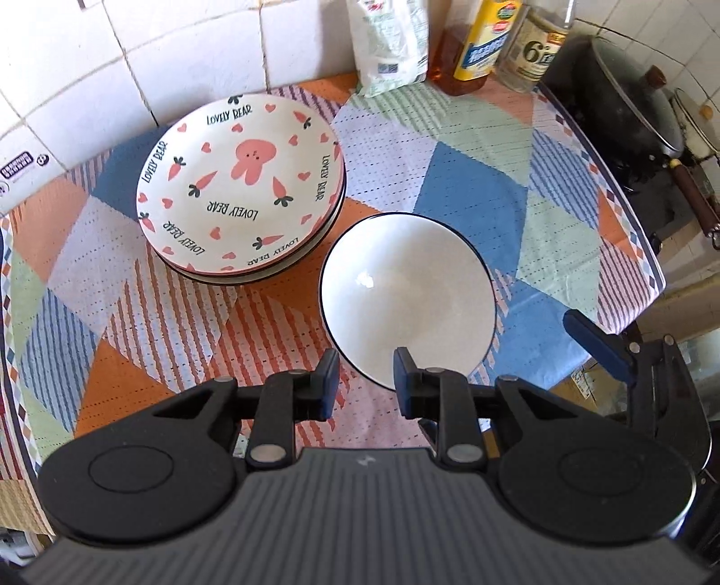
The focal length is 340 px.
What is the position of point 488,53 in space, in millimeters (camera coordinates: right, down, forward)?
(158, -300, 331)

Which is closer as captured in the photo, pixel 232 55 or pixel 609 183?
pixel 232 55

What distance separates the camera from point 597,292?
359mm

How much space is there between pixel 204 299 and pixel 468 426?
303 millimetres

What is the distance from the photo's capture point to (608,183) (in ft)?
1.361

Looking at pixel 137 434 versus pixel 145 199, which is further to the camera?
pixel 145 199

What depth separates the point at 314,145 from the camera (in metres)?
0.324

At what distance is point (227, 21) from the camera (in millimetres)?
230

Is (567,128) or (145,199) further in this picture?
(567,128)

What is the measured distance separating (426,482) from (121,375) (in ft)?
1.187

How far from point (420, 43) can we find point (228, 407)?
0.426 meters

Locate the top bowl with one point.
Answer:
[405,293]

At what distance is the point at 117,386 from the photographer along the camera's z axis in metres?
0.283

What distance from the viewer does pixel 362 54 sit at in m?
0.321

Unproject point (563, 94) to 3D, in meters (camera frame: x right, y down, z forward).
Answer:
(0.377, -0.371, 0.479)

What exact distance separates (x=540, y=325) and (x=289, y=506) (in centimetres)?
35.5

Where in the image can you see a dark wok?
[639, 99]

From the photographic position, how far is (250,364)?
0.987 feet

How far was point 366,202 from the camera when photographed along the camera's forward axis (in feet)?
1.170
